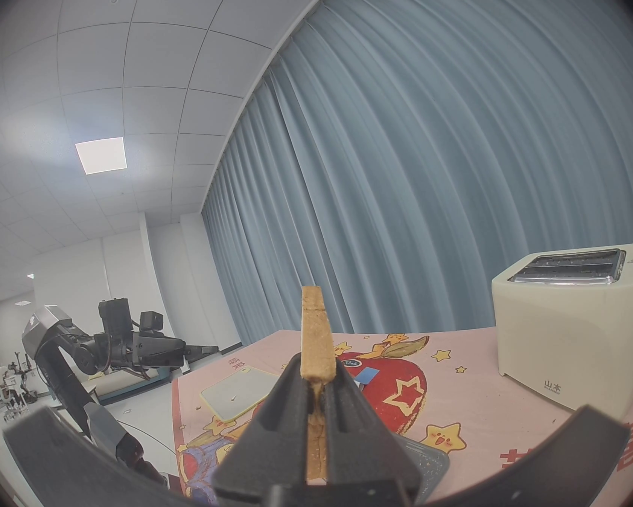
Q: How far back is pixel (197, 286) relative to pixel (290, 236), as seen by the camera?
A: 186 cm
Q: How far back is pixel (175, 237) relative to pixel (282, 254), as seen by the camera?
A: 175 cm
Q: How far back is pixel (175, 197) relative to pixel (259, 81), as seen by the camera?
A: 138 cm
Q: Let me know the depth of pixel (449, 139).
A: 68 cm
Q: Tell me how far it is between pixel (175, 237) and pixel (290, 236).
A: 331 cm
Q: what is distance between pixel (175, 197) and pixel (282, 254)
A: 261 cm
